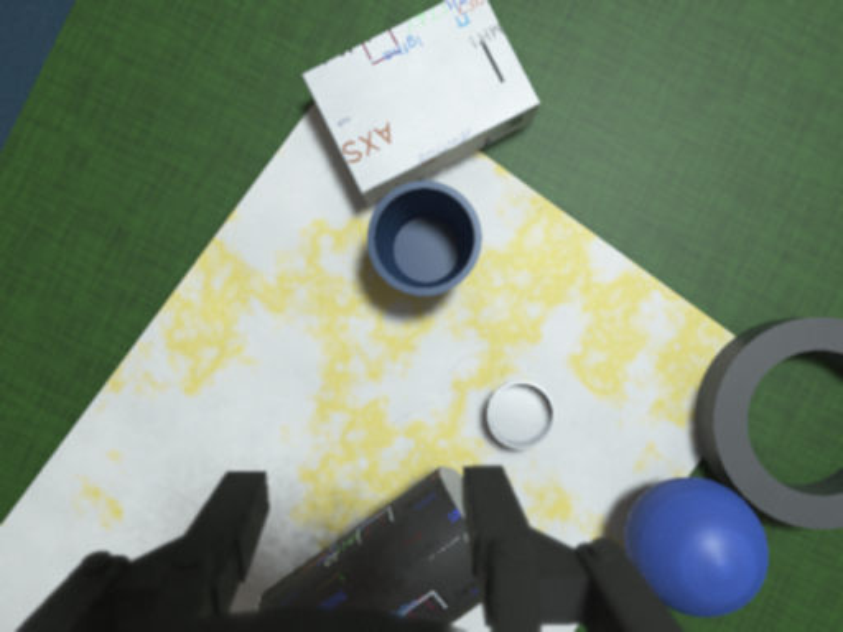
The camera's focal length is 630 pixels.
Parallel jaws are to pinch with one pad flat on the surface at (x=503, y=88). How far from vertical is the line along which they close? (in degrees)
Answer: 0
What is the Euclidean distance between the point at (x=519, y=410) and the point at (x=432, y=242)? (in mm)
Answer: 107
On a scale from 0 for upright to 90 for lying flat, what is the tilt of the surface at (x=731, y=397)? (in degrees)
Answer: 90
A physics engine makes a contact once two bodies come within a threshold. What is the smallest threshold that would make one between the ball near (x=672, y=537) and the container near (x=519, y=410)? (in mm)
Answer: 55
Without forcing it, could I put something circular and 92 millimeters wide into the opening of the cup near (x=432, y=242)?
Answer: nope
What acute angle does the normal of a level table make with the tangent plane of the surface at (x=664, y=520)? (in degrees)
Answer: 34
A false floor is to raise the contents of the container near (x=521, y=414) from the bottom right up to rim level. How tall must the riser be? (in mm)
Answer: 12
